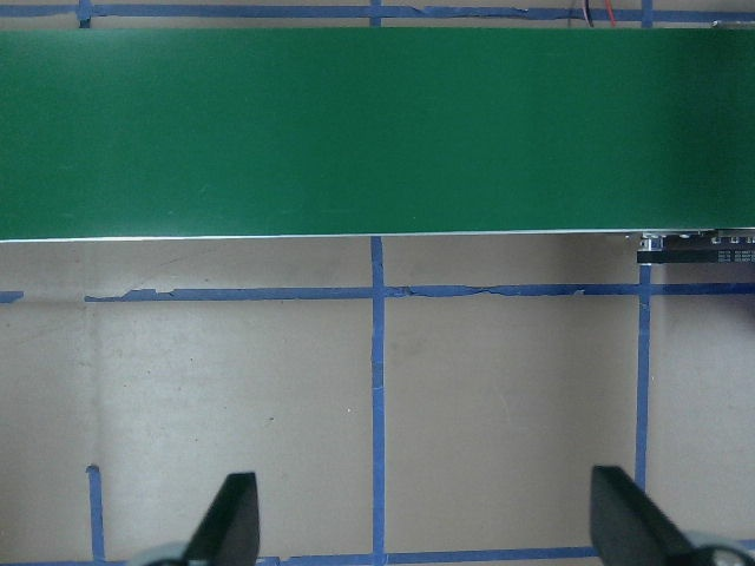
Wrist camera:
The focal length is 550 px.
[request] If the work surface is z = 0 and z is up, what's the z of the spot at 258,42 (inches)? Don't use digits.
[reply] Three inches
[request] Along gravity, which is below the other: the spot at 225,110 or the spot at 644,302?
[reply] The spot at 644,302
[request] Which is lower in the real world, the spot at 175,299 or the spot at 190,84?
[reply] The spot at 175,299
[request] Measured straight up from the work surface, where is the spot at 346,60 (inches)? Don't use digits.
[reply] Three inches
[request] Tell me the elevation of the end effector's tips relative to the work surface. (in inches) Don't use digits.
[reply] Thirteen inches
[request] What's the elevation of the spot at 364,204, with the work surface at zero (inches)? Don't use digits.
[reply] Three inches
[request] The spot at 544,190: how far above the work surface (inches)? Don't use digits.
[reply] Three inches
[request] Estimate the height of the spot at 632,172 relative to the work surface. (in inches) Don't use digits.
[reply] Three inches
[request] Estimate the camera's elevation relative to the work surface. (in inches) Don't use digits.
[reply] Nineteen inches
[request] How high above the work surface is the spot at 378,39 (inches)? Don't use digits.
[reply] Three inches
